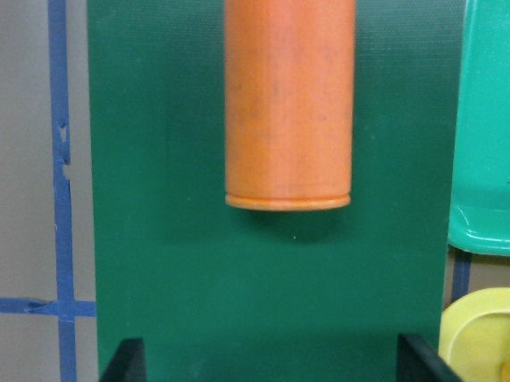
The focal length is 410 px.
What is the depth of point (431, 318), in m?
0.179
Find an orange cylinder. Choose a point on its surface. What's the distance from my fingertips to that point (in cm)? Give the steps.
Where the fingertips would meet: pixel (269, 348), depth: about 16.0 cm
Orange cylinder: pixel (290, 31), depth: about 13.2 cm
Forward = object depth - fingertip depth = 13.2 - 16.0 = -2.8 cm
Right of the fingertips: about 0.5 cm
Down from the fingertips: about -11.2 cm
Straight-line distance = sqrt(forward^2 + right^2 + down^2) = sqrt((-2.8)^2 + 0.5^2 + (-11.2)^2) = 11.6 cm
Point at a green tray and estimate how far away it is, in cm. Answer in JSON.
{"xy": [487, 180], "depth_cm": 23.7}
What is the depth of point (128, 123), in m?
0.168
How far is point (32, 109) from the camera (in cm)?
23.7
